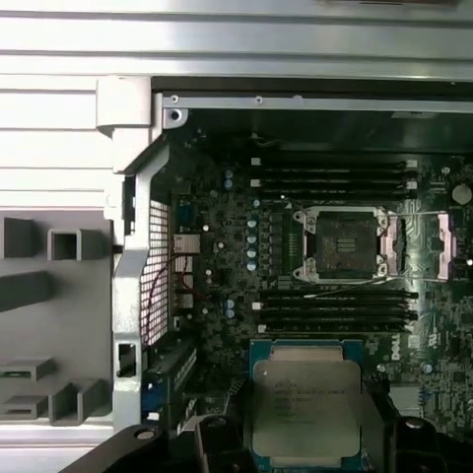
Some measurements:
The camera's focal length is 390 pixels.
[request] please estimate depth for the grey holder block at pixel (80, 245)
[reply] About 35.2 centimeters
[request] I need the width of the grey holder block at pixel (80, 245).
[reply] About 2.9 centimeters
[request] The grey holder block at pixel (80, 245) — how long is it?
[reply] About 5.4 centimeters
